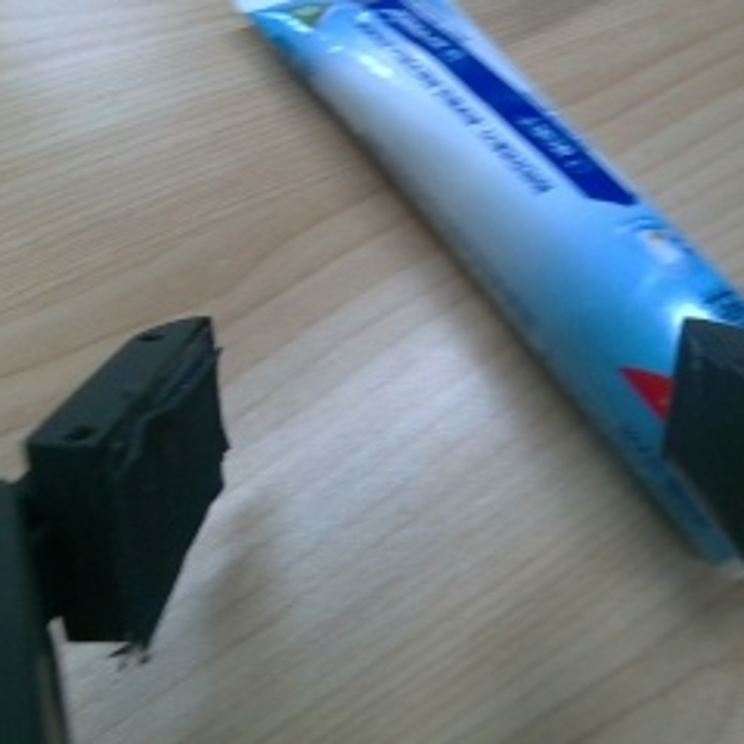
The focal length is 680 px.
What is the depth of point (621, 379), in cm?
13.1
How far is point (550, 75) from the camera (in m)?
0.200
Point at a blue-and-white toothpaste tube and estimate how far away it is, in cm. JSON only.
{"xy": [596, 280], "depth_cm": 13.0}
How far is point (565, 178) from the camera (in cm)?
14.0
